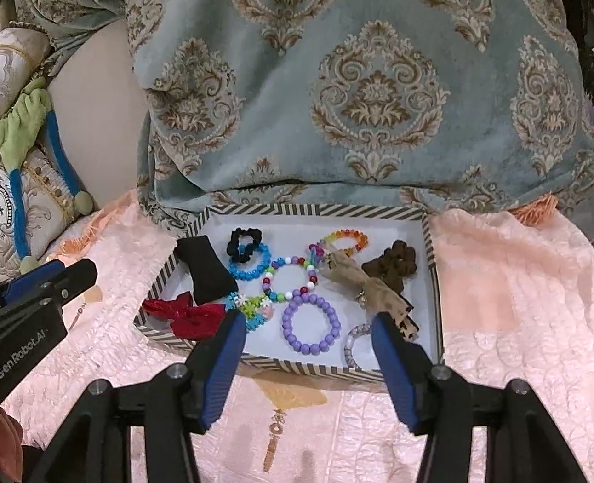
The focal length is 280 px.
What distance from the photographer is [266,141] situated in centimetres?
42.9

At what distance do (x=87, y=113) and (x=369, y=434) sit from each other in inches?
34.46

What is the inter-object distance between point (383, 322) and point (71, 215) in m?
0.92

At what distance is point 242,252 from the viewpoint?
38.1cm

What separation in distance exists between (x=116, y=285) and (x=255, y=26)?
0.47 meters

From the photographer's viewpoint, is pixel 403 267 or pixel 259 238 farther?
pixel 259 238

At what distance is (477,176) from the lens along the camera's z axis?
0.36m

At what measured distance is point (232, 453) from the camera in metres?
0.19

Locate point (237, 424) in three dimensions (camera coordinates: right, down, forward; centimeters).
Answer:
(-5.6, 16.7, 21.3)

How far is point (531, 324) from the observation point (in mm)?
222

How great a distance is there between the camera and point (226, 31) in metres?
0.35

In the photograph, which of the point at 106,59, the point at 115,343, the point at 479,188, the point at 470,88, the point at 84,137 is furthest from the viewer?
the point at 84,137

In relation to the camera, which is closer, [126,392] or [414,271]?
[126,392]

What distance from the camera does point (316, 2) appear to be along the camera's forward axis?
1.132ft

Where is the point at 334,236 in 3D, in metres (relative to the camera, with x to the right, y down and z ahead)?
(0.050, -0.007, 0.377)

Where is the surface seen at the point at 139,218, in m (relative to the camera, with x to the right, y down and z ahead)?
(-0.333, -0.048, 0.525)

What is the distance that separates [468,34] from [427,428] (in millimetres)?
443

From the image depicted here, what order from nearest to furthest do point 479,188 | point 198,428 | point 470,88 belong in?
point 198,428 → point 470,88 → point 479,188

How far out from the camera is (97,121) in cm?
54.7

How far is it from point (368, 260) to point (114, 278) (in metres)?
0.41

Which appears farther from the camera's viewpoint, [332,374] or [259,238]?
[259,238]

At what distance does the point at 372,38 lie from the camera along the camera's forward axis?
340mm

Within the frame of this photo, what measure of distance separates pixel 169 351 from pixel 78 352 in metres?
0.17
